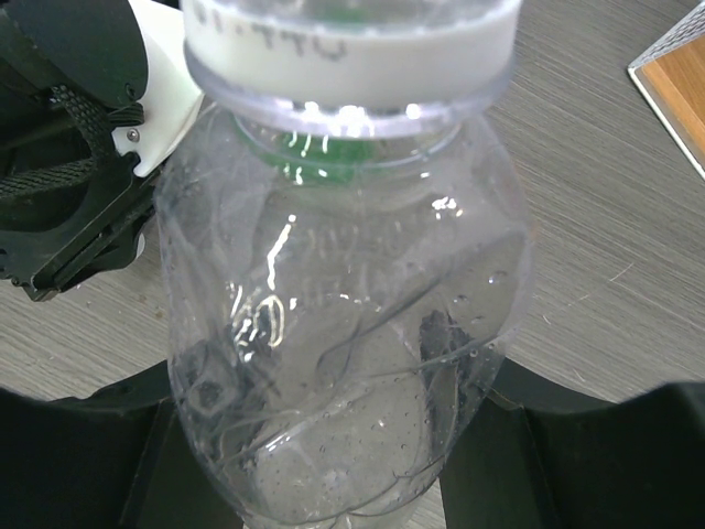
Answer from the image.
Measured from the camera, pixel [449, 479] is 10.4cm away.
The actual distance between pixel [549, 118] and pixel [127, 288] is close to 37.0cm.
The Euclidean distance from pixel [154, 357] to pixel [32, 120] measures 17.8cm.
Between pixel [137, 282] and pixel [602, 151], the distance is 39.5cm.
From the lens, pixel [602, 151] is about 37.6cm away.
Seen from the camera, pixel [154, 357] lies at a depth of 29.4cm.
